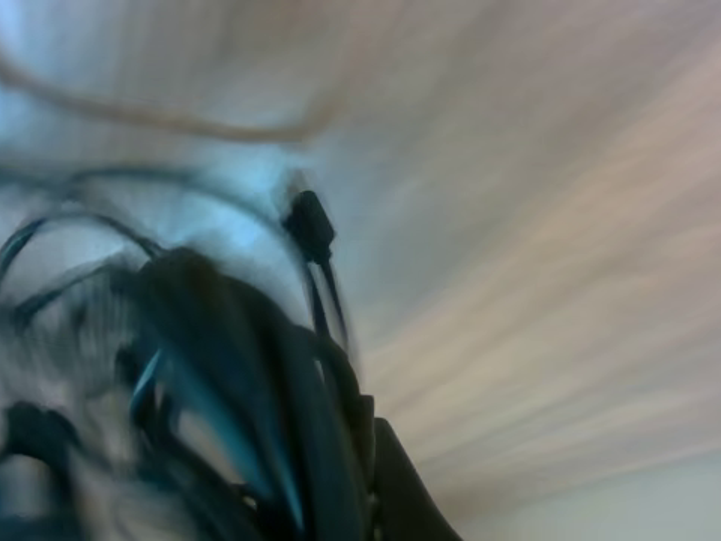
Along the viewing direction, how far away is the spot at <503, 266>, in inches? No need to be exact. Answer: Depth: 8 in.
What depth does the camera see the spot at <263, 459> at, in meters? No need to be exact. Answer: Close to 0.07 m.
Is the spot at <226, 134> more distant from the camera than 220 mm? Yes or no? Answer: no
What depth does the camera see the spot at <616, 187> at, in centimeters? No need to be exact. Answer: 17 cm from the camera.
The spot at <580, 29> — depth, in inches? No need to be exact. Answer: The depth is 5 in.
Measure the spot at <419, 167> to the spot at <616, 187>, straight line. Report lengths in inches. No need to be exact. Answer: I get 3 in.
